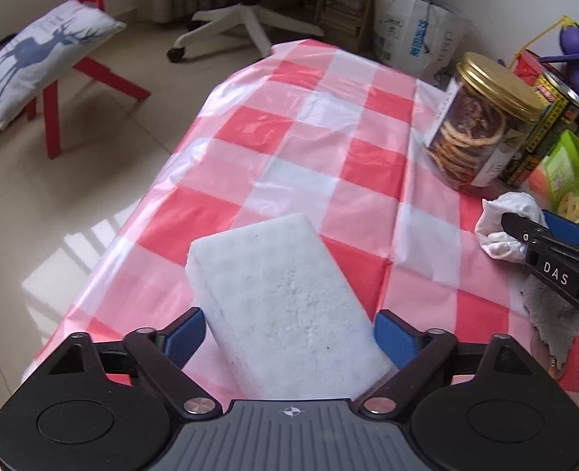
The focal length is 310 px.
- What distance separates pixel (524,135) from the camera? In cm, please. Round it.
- 18 centimeters
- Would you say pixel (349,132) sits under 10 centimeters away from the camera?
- no
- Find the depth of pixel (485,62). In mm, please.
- 187 millimeters
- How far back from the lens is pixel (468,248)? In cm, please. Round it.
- 21 centimeters
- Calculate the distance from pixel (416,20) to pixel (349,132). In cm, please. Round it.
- 86 centimeters
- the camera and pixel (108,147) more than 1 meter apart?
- no
